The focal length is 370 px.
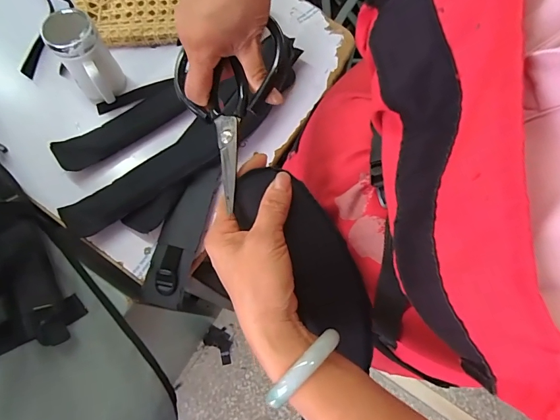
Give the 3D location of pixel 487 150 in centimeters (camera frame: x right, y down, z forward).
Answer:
(9.3, -2.7, 16.7)

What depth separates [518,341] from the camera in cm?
16.7

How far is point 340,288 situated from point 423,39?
20.2 centimetres

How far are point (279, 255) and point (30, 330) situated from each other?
1.302ft

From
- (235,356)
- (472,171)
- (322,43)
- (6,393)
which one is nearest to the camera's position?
(472,171)

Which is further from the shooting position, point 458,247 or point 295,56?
point 295,56

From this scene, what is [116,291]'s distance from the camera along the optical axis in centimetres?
55.8

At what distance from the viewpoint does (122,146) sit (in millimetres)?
602

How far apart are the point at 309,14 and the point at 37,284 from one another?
0.653 metres

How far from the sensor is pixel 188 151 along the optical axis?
58.9cm

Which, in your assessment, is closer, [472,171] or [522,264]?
[522,264]

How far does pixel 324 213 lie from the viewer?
32.1cm

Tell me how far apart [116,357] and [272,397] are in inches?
13.20

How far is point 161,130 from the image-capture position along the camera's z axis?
2.035 feet

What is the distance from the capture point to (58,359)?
0.465 metres

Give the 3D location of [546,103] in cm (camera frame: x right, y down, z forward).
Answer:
(11.5, -4.6, 16.2)

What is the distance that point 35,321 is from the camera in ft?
1.549

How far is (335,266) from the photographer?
12.80 inches

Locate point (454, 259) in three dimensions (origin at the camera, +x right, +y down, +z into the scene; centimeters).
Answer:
(8.6, 2.4, 18.4)

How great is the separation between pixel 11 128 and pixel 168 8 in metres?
0.360

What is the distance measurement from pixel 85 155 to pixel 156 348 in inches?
20.92

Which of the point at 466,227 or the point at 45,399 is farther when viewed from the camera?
the point at 45,399

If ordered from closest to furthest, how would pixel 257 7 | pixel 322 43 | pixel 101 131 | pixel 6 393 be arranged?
pixel 257 7
pixel 6 393
pixel 101 131
pixel 322 43
